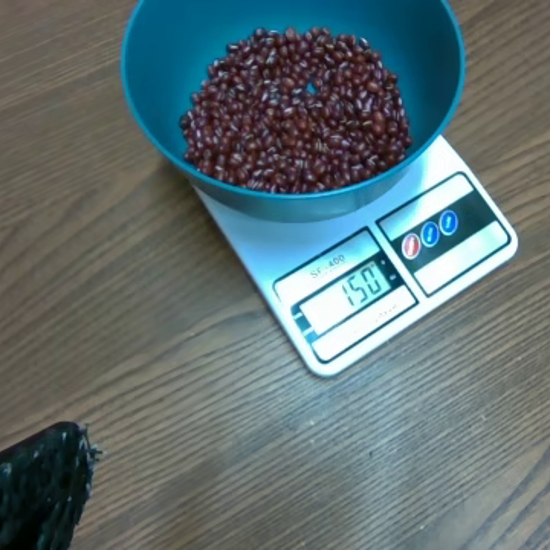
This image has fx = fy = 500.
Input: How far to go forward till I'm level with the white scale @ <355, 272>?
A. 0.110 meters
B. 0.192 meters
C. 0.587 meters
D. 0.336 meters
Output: B. 0.192 meters
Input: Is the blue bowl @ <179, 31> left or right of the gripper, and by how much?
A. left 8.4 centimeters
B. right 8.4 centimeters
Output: A. left 8.4 centimeters
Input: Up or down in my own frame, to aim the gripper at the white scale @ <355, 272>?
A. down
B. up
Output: A. down
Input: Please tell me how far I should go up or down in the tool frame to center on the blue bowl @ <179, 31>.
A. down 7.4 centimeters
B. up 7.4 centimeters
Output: B. up 7.4 centimeters
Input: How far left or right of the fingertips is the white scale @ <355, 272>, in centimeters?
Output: Right 1.4 centimeters.
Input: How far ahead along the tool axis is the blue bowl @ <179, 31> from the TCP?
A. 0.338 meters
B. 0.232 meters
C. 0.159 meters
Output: B. 0.232 meters
